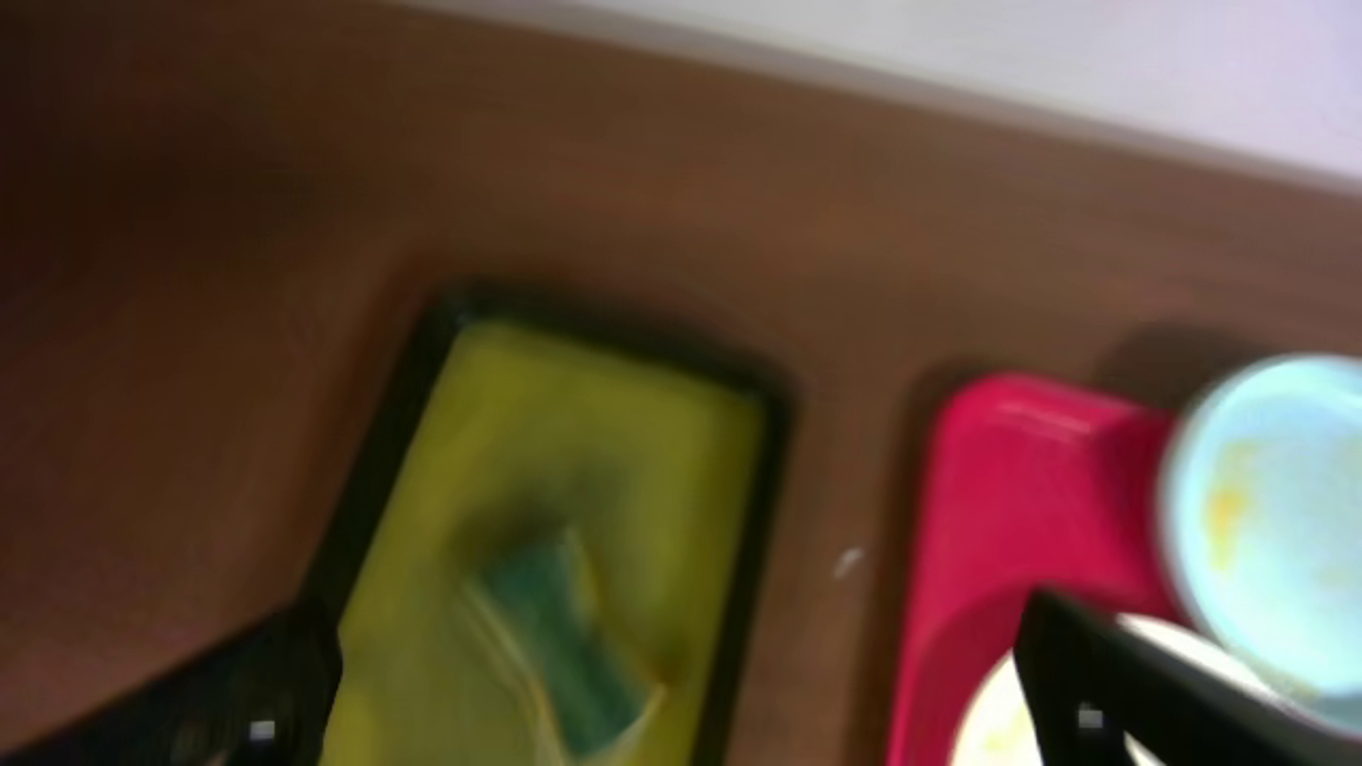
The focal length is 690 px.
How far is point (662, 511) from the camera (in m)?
0.35
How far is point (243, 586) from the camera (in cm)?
31.9
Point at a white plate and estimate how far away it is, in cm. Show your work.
Location: (1260, 488)
Endpoints: (1260, 362), (1260, 675)
Size in the image = 675 − 362 = 313 px
Real size ≈ 16.2 cm
Depth = focal length × real size / size in the image = 690 × 16.2 / 313 = 35.7 cm
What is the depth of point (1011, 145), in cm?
46.2
